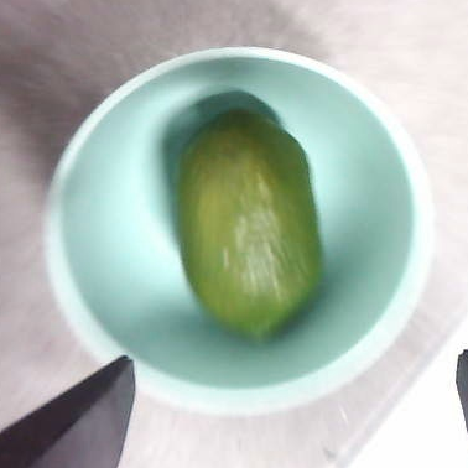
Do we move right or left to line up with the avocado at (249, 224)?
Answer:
Left, judging by the image.
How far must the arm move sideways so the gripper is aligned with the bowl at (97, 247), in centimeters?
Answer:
For the bowl at (97, 247): 7.1 centimeters to the left.
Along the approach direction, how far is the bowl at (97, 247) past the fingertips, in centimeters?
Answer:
Around 7.7 centimeters to go.
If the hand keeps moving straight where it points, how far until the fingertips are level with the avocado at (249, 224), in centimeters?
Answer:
Still 6.8 centimeters.
